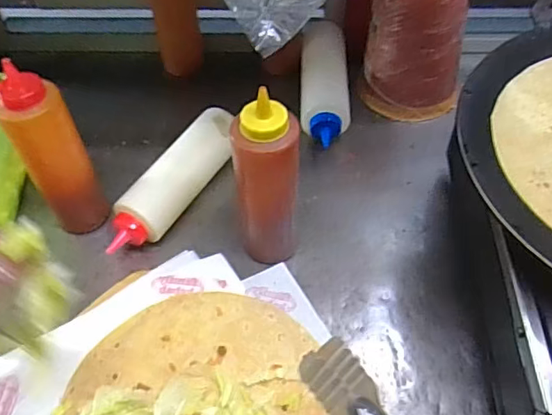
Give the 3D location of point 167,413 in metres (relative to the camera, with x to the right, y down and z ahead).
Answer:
(-0.092, 0.176, 0.448)

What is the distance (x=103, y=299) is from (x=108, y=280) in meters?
0.034

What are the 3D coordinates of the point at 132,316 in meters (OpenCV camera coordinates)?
(-0.142, 0.108, 0.522)

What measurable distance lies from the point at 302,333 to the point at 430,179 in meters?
0.251

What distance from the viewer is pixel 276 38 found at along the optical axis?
1.237 feet

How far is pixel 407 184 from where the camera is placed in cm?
62.7

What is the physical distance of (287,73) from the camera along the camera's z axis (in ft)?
2.392

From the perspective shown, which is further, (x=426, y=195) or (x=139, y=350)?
(x=426, y=195)

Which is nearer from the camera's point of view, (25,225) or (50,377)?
(25,225)

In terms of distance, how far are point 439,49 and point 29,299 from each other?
1.677ft

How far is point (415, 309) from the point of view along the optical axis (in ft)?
1.735

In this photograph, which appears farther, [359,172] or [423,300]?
[359,172]

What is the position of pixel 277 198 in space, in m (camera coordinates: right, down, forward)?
(0.001, -0.009, 0.497)

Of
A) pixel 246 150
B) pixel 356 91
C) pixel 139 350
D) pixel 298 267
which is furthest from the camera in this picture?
pixel 356 91

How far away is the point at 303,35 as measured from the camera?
0.737m

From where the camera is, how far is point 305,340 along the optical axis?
0.505m

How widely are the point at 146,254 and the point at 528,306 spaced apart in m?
0.378

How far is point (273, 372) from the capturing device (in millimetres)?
482

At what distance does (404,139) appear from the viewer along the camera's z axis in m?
0.677

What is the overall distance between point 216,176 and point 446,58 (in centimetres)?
30.9

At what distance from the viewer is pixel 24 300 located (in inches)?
12.88

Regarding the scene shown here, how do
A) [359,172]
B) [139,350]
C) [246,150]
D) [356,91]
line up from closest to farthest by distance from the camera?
[246,150] < [139,350] < [359,172] < [356,91]

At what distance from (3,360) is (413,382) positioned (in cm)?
38.5
